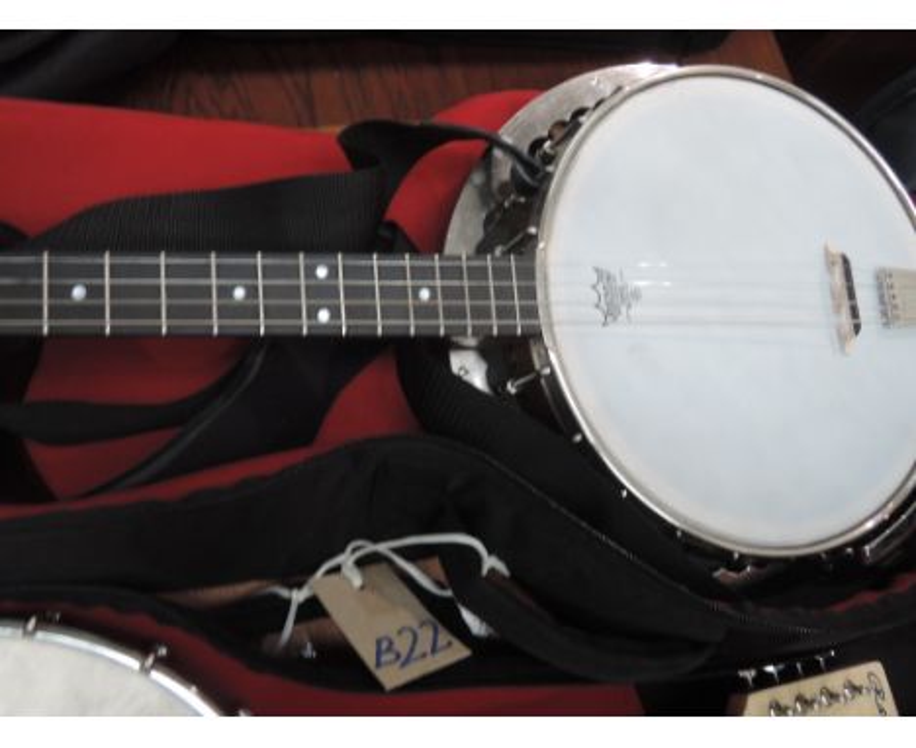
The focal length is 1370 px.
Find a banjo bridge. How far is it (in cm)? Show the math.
Position in the image: (842, 298)
Endpoints: (828, 245), (850, 351)
Apparent size = √((850 − 828)² + (351 − 245)²) = 108 px
Physical size ≈ 7.0 cm
Distance from the camera = focal length × physical size ÷ apparent size = 1370 × 7.0 ÷ 108 = 88.8 cm
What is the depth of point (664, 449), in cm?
82.2
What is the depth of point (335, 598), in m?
0.765
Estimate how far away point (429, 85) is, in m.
1.081
